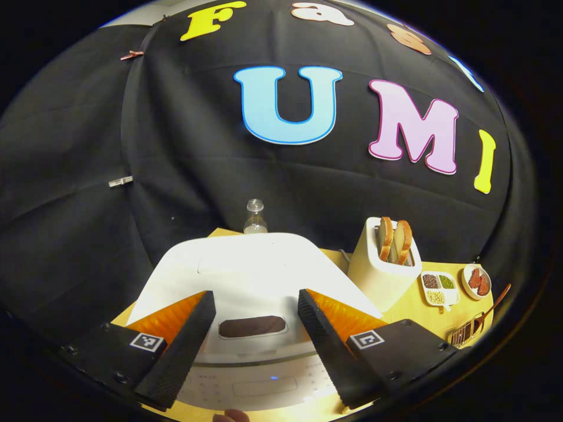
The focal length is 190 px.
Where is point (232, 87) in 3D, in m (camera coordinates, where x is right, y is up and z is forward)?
(-0.128, 0.431, 0.439)

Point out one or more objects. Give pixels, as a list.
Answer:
- rice cooker (250, 275)
- button (274, 378)

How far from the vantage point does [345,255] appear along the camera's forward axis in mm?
547

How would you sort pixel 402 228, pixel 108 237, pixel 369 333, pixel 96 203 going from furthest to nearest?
pixel 108 237 > pixel 96 203 > pixel 402 228 > pixel 369 333

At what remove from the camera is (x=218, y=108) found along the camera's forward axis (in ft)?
1.570

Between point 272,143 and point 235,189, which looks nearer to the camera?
point 272,143

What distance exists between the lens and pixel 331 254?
56.8 centimetres

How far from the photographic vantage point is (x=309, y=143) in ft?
1.644

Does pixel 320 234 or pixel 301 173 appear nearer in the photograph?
pixel 301 173

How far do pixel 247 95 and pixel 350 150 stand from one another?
0.350m

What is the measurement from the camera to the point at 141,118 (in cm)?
48.5

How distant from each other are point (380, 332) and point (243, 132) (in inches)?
22.73

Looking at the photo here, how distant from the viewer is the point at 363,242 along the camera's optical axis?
0.392 metres

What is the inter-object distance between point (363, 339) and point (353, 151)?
1.748 feet

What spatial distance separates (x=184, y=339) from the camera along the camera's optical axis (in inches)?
2.62

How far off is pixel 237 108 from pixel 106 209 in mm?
637

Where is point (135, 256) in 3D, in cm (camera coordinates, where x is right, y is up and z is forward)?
(-64.9, -23.5, 63.2)

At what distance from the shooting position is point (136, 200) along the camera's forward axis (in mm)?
608
